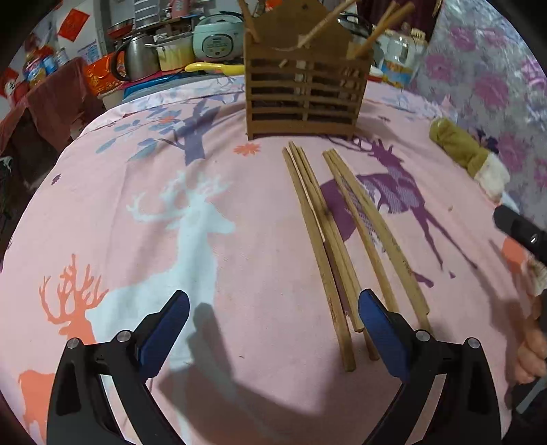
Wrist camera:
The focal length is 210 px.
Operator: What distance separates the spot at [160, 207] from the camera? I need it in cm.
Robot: From the lens, the spot at [160, 207] is about 16.3 cm away.
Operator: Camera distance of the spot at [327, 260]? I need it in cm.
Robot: The spot at [327, 260] appears at a camera distance of 14.1 cm.
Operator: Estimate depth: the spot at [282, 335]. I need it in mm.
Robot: The distance between the lens and the spot at [282, 335] is 114 mm.
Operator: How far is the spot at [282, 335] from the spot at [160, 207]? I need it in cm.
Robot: From the spot at [282, 335] to the spot at [160, 207] it is 14.1 cm.
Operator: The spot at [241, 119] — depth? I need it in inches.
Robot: The distance between the lens and the spot at [241, 119] is 10.5 in.
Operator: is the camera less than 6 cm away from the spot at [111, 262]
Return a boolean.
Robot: False
